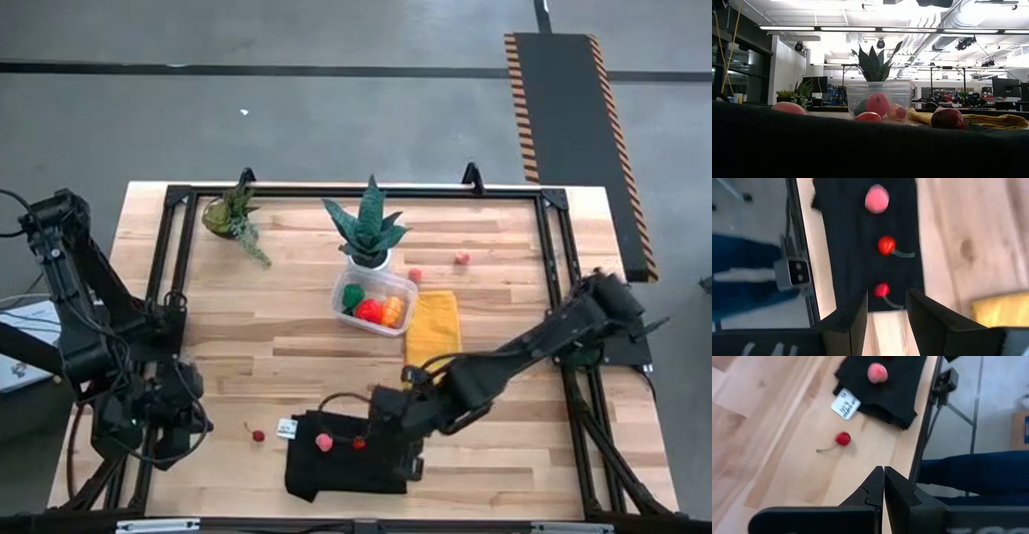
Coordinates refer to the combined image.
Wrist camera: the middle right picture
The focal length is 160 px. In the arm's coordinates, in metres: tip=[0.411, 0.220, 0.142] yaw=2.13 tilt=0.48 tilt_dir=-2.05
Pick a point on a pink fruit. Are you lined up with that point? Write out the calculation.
Pink fruit: at (876, 199)
Where the gripper would land: (904, 284)
Error right in the image ~ -0.036 m
Error up in the image ~ 0.122 m
Image right, in the arm's axes = (cos(yaw), sin(yaw)) = (cos(2.13), sin(2.13)) = (-0.531, 0.848)
Image up, in the arm's axes = (-sin(yaw), cos(yaw)) = (-0.848, -0.531)
Move = error right * image right + error up * image up = -0.036 * (-0.531, 0.848) + 0.122 * (-0.848, -0.531) = (-0.084, -0.095) m
New position = tip + move = (0.411, 0.220) + (-0.084, -0.095) = (0.327, 0.125) m
Distance to move = sqrt((-0.084)**2 + (-0.095)**2) = 0.127 m
Lined up (within 0.02 m)? 0.127 >= 0.02, so no
